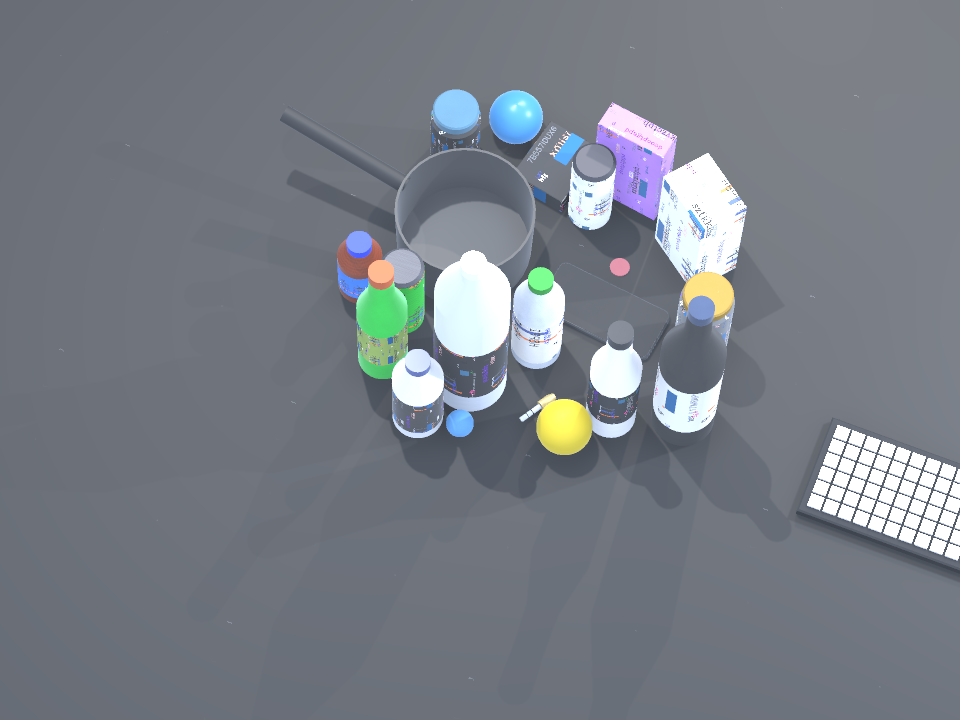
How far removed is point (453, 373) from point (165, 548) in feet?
1.300

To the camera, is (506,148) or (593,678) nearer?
(593,678)

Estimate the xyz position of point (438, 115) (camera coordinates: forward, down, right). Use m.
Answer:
(4.023, -0.296, -0.050)

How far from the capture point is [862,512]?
392.0 centimetres

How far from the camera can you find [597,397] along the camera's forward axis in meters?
3.888

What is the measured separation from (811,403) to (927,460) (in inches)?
6.16

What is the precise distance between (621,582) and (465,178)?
553mm

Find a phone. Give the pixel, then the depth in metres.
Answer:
(606, 307), 4.038 metres

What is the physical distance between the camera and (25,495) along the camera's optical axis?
3930mm

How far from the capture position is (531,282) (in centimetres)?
385.4

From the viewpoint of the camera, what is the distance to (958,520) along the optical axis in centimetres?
391.8

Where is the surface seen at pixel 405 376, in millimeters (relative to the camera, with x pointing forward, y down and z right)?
(3860, 19, -87)

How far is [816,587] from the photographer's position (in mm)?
3898

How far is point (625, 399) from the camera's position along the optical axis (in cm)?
387.8

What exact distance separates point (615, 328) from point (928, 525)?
460 mm

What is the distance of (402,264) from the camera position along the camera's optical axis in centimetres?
391.7
